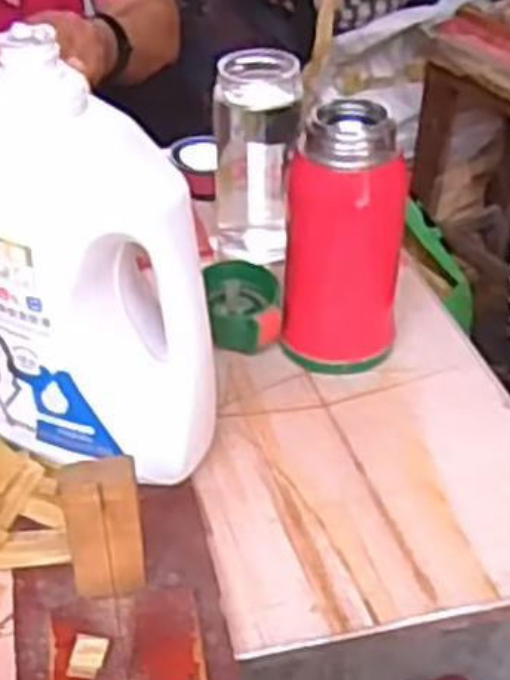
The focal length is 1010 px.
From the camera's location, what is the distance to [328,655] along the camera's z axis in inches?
44.03

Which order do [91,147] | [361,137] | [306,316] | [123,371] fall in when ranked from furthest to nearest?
[306,316], [361,137], [123,371], [91,147]

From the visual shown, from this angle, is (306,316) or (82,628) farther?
(306,316)

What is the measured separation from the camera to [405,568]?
1.983ft

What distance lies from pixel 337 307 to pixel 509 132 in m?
0.962

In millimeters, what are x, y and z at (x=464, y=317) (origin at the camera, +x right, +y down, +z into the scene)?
(268, -26, 1348)

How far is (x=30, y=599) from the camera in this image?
564mm

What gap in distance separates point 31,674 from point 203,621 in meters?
0.098

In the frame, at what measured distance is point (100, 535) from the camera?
0.520 meters

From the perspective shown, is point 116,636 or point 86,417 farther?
point 86,417

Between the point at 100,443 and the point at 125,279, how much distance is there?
103 millimetres

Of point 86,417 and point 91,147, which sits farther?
point 86,417

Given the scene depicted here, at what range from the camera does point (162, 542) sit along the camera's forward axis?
594 millimetres

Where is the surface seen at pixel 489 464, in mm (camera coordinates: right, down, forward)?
(153, 83, 677)

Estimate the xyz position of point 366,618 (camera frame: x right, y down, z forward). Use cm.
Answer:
(6.4, 16.0, 57.6)

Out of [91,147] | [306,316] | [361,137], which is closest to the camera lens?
[91,147]

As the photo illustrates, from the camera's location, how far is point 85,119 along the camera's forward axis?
0.521 metres

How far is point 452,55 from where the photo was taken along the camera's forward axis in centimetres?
139.1

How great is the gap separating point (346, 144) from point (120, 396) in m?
0.220

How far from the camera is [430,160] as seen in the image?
1499 millimetres

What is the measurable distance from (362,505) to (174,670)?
0.183 m

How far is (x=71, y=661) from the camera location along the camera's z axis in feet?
1.686

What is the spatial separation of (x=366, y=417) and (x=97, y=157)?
288mm
